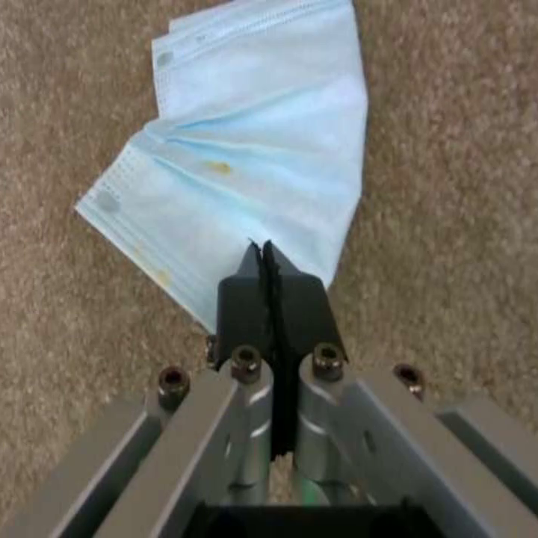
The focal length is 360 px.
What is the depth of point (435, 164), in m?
0.137
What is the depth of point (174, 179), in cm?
15.4
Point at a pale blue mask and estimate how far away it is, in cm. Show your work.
Pixel: (248, 155)
Endpoints: (158, 109), (357, 202)
Span in pixels = √((357 - 158)² + (202 - 109)²) = 220 px
Physical span ≈ 9.1 cm
Depth = focal length × physical span / span in pixels = 360 × 9.1 / 220 = 14.9 cm
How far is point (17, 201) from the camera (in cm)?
18.7
